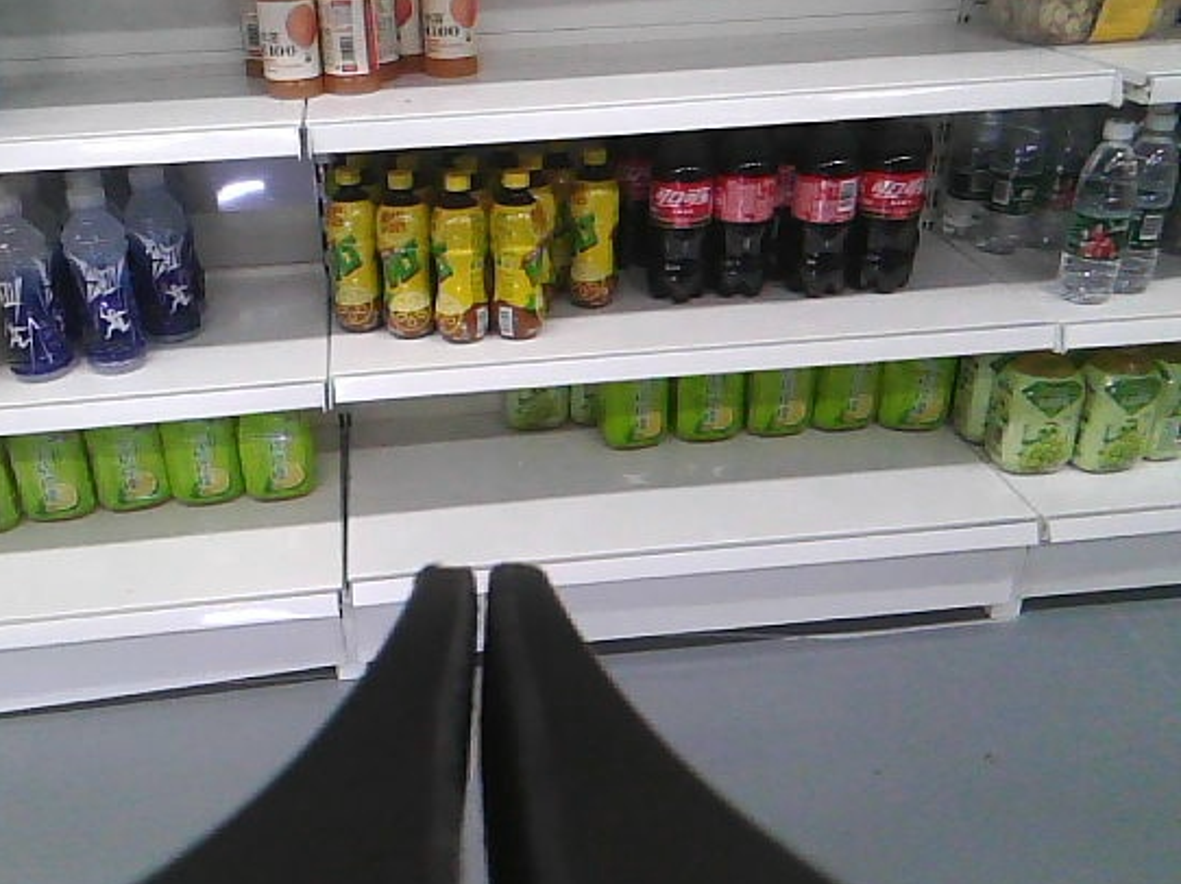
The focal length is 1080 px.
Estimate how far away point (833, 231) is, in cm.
135.5
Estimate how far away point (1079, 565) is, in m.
1.449
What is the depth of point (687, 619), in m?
1.405
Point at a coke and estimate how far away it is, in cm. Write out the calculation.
Position in the image: (898, 146)
Opposite edges: (859, 200), (919, 210)
Span in pixels = √((919 - 859)² + (210 - 200)²) = 61 px
Physical span ≈ 7.7 cm
Distance from the camera = focal length × physical span / span in pixels = 1080 × 7.7 / 61 = 136.3 cm
